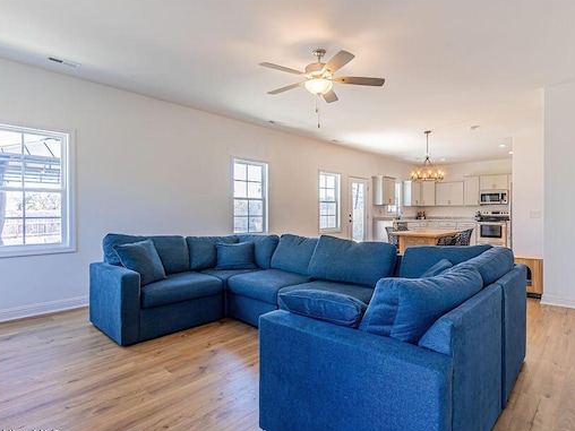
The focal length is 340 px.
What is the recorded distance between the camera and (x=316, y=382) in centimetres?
153

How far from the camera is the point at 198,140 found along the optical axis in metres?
5.43

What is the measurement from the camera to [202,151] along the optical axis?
5469 mm

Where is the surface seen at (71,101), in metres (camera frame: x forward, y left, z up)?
(4.26, 2.50, 1.34)

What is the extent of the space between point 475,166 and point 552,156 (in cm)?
628

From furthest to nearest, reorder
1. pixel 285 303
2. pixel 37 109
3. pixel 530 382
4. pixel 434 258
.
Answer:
pixel 37 109 > pixel 434 258 > pixel 530 382 > pixel 285 303

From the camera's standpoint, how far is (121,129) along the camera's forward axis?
4.64 meters

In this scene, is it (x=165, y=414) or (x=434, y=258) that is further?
(x=434, y=258)

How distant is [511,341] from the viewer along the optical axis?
208cm

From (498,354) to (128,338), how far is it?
2889 millimetres

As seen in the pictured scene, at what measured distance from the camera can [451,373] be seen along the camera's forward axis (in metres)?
1.21

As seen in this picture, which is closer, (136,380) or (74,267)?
(136,380)

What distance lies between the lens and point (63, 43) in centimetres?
338

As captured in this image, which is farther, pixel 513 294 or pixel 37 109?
pixel 37 109

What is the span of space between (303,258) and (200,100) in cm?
272

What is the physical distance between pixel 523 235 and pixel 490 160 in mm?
3813

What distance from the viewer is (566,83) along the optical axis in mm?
3814

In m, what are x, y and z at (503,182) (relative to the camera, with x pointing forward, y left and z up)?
(8.85, -5.87, 0.89)

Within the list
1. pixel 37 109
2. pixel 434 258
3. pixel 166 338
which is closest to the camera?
pixel 434 258

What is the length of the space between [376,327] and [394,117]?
467 cm

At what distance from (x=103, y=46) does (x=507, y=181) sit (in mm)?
9377

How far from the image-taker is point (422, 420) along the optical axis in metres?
1.20

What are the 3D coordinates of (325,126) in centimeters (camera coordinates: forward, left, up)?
(616, -70, 161)
